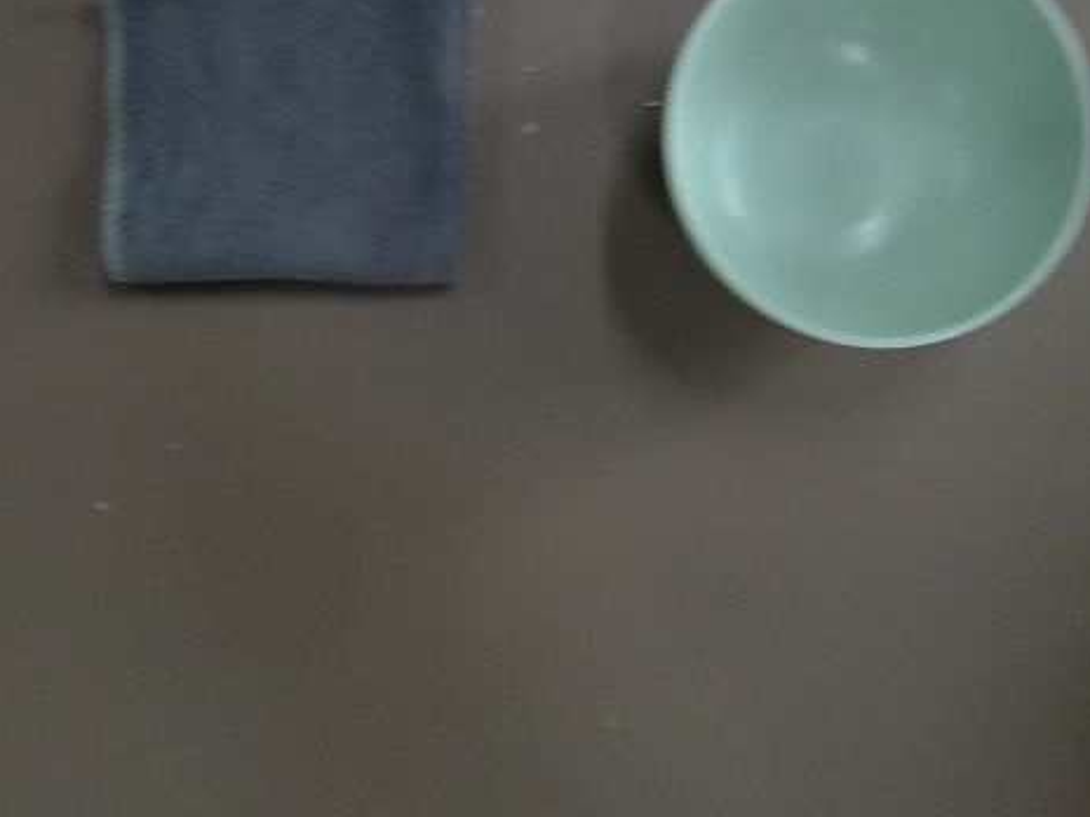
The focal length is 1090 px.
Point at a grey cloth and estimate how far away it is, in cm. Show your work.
Pixel: (287, 76)
Opposite edges: (108, 98), (467, 101)
Apparent size = sqrt((467 - 108)^2 + (101 - 98)^2) = 359 px
True size: about 12.7 cm
Distance from the camera = focal length * true size / apparent size = 1090 * 12.7 / 359 = 38.6 cm
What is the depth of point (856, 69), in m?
0.387
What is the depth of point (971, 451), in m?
0.387
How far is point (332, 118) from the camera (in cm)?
38.2
